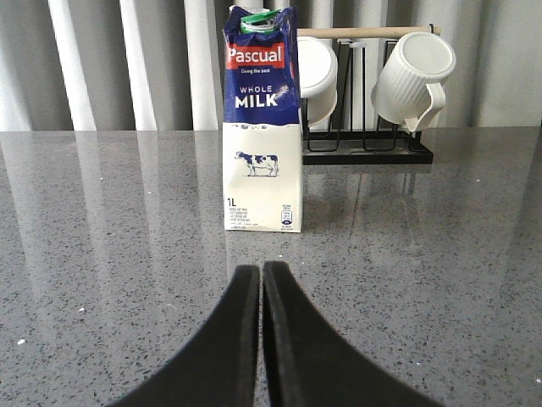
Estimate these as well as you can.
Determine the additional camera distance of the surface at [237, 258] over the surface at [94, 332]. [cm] 8.2 cm.
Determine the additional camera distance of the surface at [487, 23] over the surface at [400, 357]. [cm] 46.3 cm.
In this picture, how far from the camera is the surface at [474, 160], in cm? 58.9 cm.
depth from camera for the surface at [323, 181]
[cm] 52.9 cm.
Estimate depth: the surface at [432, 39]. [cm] 51.3 cm.
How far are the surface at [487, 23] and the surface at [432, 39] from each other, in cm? 29.2 cm.
